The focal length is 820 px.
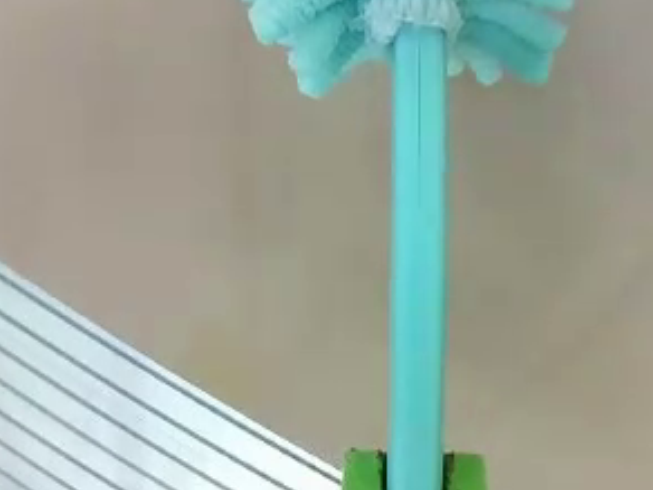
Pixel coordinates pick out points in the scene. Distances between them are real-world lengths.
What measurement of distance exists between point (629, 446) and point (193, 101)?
290 mm

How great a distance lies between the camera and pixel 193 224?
1.377ft

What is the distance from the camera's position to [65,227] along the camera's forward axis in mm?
443

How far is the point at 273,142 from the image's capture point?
15.50 inches

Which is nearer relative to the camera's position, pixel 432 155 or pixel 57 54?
pixel 432 155

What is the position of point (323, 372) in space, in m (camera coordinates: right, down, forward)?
(-0.002, 0.067, 0.428)

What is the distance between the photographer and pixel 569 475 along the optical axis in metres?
0.423

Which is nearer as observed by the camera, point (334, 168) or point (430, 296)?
point (430, 296)

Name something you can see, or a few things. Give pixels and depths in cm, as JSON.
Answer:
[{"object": "handle", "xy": [419, 289], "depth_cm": 13.2}]

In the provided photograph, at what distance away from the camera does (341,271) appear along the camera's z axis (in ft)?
1.334

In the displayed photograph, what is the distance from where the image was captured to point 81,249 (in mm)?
445

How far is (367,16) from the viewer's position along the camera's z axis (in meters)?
0.132

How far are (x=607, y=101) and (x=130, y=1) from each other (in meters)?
0.235

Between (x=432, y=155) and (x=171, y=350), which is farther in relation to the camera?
(x=171, y=350)

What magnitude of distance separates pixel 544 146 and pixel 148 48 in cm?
19.9

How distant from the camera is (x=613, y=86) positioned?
35.6 centimetres

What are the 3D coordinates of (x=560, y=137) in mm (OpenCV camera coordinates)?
(109, -51, 370)

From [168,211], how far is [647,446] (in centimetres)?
28.3
